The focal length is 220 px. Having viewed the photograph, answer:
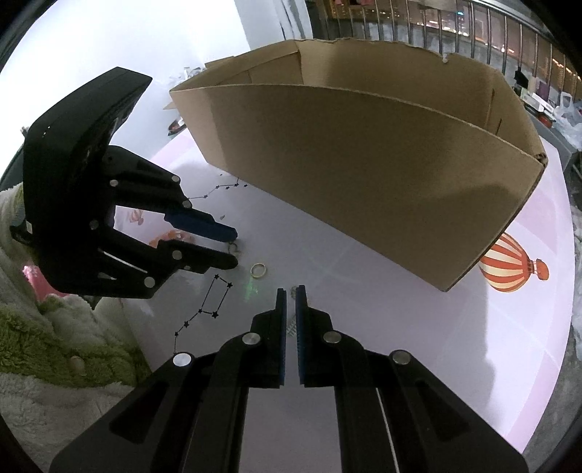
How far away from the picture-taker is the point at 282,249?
0.567 ft

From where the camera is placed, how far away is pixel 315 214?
177 mm

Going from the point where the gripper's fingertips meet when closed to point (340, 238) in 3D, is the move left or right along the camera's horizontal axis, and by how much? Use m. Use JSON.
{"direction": "right", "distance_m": 0.039}

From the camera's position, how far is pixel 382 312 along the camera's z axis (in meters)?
0.130

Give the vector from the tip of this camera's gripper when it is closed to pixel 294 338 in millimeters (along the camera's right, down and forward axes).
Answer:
(3, 26, 6)

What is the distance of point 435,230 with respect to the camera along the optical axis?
0.094m

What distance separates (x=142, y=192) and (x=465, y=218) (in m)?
0.188

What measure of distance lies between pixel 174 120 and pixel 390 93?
1.542 metres

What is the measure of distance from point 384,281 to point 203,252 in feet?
0.403

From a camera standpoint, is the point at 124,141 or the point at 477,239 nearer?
the point at 477,239

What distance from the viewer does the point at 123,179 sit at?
11.8cm

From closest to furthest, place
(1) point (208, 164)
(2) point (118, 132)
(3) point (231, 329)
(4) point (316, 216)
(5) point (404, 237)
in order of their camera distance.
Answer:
(5) point (404, 237) < (3) point (231, 329) < (4) point (316, 216) < (1) point (208, 164) < (2) point (118, 132)

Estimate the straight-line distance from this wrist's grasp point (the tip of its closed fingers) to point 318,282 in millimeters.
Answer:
31

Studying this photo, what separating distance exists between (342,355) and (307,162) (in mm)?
107

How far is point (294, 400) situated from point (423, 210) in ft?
0.422

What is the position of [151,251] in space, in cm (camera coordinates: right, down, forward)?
(-7.8, 0.5, 11.2)

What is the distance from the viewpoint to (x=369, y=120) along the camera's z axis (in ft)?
0.250

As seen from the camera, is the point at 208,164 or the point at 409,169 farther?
the point at 208,164

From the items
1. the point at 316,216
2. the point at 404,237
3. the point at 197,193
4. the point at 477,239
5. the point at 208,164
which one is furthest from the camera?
the point at 208,164

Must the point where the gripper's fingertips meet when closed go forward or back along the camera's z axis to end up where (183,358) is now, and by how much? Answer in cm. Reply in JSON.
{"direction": "back", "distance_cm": 6.5}

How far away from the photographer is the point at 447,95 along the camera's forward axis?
169 millimetres

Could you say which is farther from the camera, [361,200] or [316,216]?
[316,216]

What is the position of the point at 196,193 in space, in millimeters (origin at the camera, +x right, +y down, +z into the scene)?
(-107, -56, 242)

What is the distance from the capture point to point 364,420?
1.56 inches

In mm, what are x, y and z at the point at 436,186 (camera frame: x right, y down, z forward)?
(62, -23, 76)

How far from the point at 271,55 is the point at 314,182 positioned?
24.8 cm

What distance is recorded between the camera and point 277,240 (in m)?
0.178
